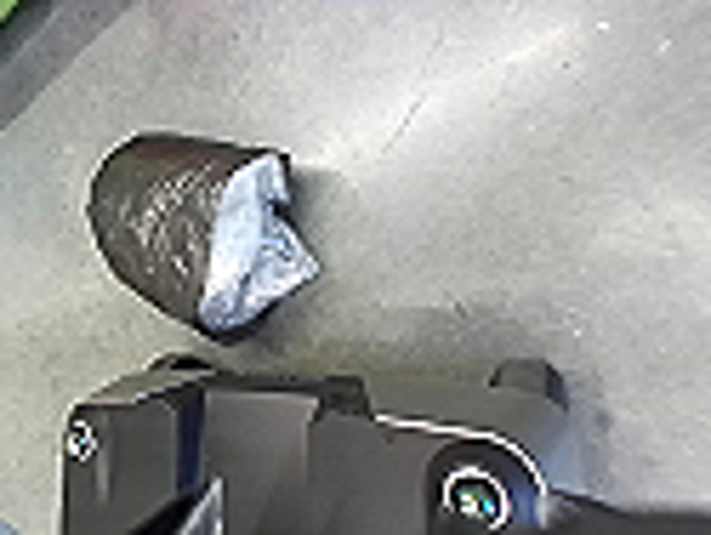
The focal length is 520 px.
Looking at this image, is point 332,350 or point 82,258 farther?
point 82,258

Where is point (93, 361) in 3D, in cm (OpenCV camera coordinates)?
(-58.5, 21.1, 110.3)

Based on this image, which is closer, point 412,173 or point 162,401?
point 162,401

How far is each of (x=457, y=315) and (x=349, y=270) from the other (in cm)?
18.2

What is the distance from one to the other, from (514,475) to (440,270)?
1.173 feet

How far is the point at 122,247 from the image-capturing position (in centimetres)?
78.5

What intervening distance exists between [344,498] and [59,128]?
1.063m

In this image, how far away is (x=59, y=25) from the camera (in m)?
1.115

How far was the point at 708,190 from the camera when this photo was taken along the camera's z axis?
24.83 inches

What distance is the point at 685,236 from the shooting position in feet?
2.100

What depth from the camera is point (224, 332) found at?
819mm

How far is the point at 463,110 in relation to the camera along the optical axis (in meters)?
0.744

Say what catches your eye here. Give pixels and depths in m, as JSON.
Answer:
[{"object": "trash bag", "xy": [150, 236], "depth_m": 0.748}]

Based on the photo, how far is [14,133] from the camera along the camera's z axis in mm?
1206

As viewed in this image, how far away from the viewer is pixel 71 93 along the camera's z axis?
110.8cm

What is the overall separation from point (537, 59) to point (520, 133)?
9.8 centimetres

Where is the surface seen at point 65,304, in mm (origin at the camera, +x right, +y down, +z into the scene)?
(-677, 87, 1146)

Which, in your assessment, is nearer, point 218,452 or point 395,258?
point 218,452
